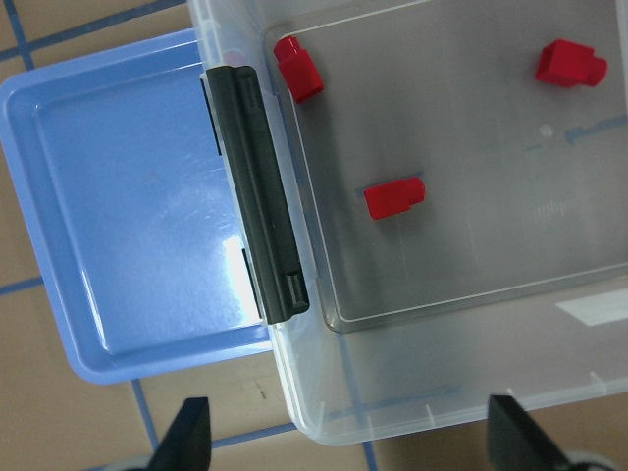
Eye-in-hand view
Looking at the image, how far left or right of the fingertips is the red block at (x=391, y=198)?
Right: 0.060 metres

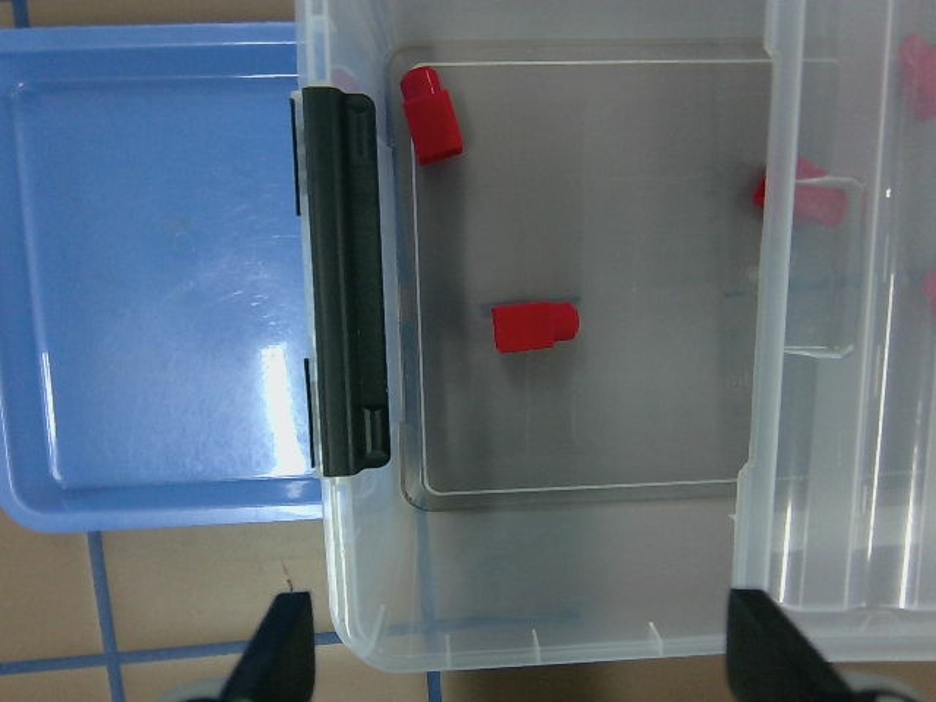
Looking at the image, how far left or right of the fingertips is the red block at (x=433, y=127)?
Left: 0.037 metres

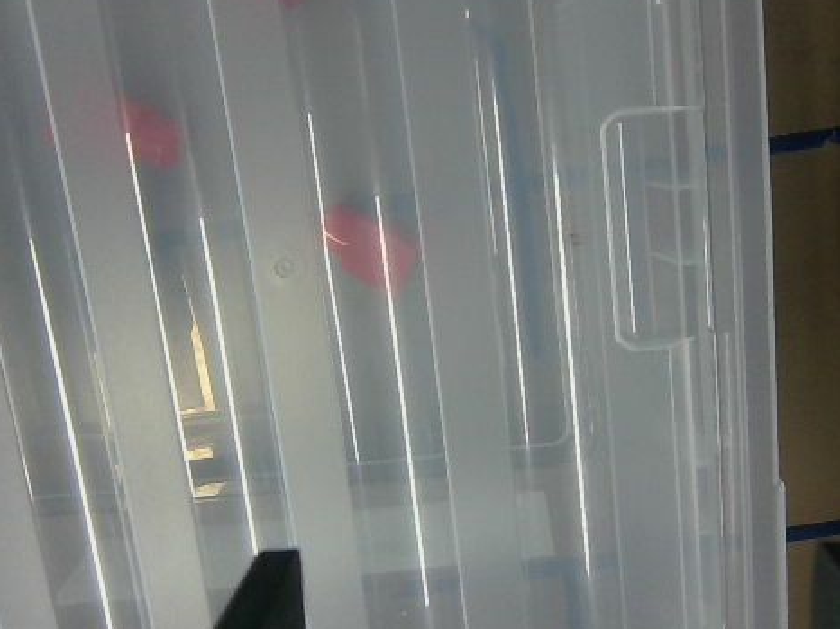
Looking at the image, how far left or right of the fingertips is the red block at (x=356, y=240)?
Left: 0.076 metres

